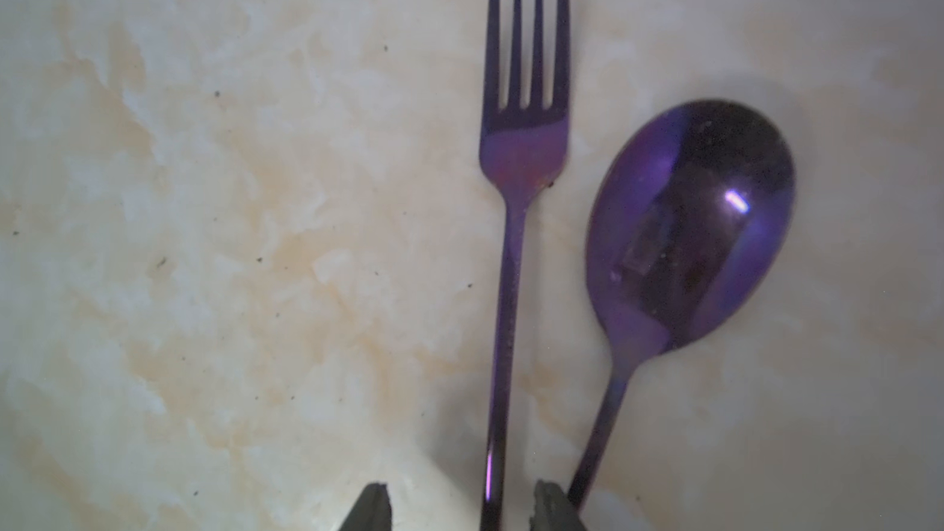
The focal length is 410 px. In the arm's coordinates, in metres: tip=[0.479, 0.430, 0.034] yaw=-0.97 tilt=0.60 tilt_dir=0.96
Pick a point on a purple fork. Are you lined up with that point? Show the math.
Purple fork: at (521, 145)
Spot straight below the gripper: (494, 470)
Offset right in the image ≈ 0.007 m
Offset up in the image ≈ 0.076 m
Image right, in the arm's axes = (cos(yaw), sin(yaw)) = (cos(-0.97), sin(-0.97)) = (0.565, -0.825)
Image up, in the arm's axes = (-sin(yaw), cos(yaw)) = (0.825, 0.565)
Move = offset right × image right + offset up × image up = 0.007 × (0.565, -0.825) + 0.076 × (0.825, 0.565) = (0.067, 0.037) m
Goal = tip + move = (0.479, 0.430) + (0.067, 0.037) = (0.546, 0.467) m
Distance to move = √(0.067² + 0.037²) = 0.077 m
Lined up (within 0.02 m)? 0.077 ≥ 0.02, so no
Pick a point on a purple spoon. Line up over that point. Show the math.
Purple spoon: at (692, 226)
Spot straight below the gripper: (494, 470)
Offset right in the image ≈ 0.044 m
Offset up in the image ≈ 0.054 m
Image right, in the arm's axes = (cos(yaw), sin(yaw)) = (cos(-0.97), sin(-0.97)) = (0.565, -0.825)
Image up, in the arm's axes = (-sin(yaw), cos(yaw)) = (0.825, 0.565)
Move = offset right × image right + offset up × image up = 0.044 × (0.565, -0.825) + 0.054 × (0.825, 0.565) = (0.069, -0.006) m
Goal = tip + move = (0.479, 0.430) + (0.069, -0.006) = (0.548, 0.424) m
Distance to move = √(0.069² + (-0.006)²) = 0.069 m
Already lined up (within 0.02 m)? 0.069 ≥ 0.02, so no
